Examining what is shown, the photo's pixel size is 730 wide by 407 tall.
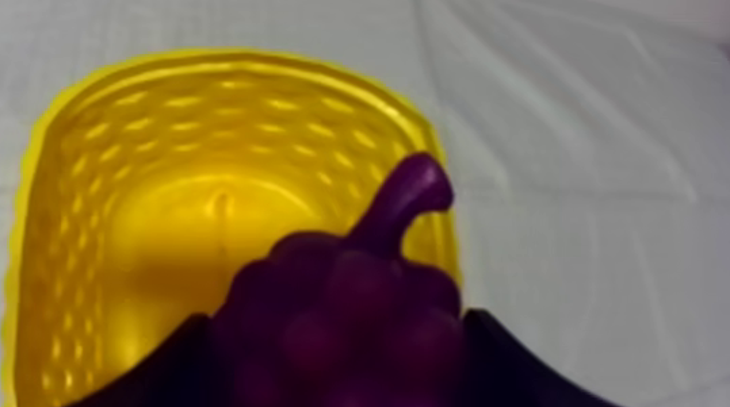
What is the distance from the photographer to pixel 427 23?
0.395 metres

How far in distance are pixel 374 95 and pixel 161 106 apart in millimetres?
101

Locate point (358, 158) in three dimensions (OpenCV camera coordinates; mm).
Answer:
(-4, -23, 274)

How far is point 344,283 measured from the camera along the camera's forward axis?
10.3cm

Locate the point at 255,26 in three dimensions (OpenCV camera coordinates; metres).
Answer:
(-0.077, -0.125, 0.351)

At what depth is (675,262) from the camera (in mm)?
389

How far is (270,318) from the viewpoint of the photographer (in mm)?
106

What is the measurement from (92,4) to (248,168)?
7.01 inches

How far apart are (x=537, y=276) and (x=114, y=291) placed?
267 millimetres

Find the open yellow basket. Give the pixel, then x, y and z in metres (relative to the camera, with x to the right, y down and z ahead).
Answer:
[117,200], at (-0.136, -0.002, 0.268)

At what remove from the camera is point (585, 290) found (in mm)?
351

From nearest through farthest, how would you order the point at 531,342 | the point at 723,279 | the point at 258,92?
the point at 258,92, the point at 531,342, the point at 723,279

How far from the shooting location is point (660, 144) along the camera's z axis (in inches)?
17.00

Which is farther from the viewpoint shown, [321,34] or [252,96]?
[321,34]

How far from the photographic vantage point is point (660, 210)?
1.319ft

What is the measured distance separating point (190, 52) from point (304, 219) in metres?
0.131

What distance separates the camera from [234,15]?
0.350 metres

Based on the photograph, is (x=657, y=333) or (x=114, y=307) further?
(x=657, y=333)
